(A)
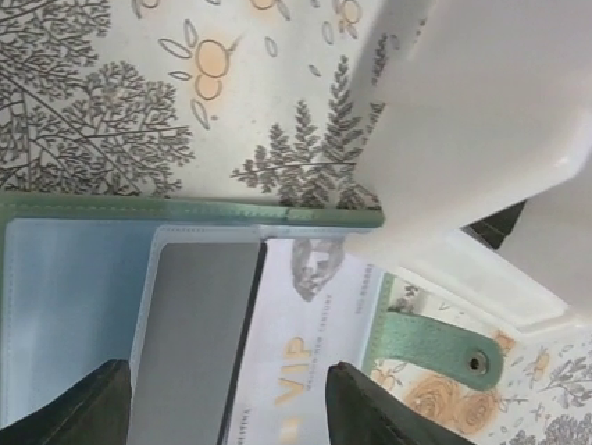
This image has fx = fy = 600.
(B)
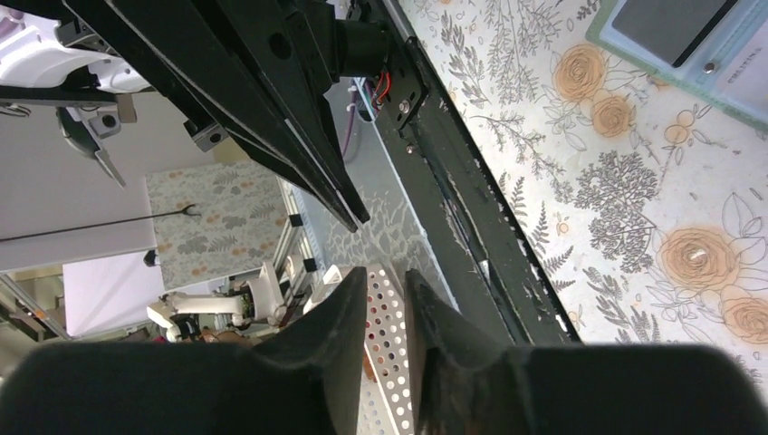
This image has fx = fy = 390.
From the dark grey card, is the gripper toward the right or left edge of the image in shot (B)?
Left
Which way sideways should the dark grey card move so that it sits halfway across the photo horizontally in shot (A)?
Right
